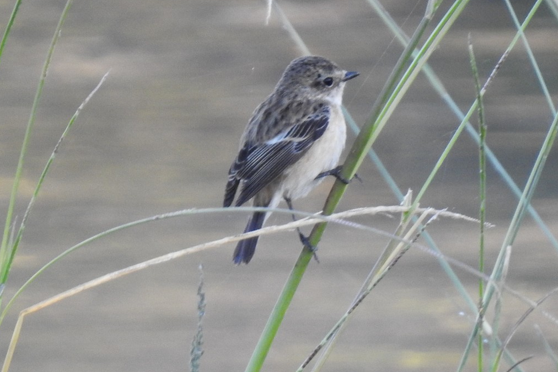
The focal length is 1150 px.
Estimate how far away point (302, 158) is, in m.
0.593
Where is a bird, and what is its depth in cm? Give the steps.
Pixel: (289, 143)
Opposite edges: (234, 260), (331, 61)
Size in pixels = √((331 − 234)² + (260 − 61)²) = 221 px
Actual size ≈ 11.5 cm
Depth = focal length × actual size / size in pixels = 1150 × 11.5 / 221 = 59.8 cm
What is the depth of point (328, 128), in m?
0.598
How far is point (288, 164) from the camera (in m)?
0.591
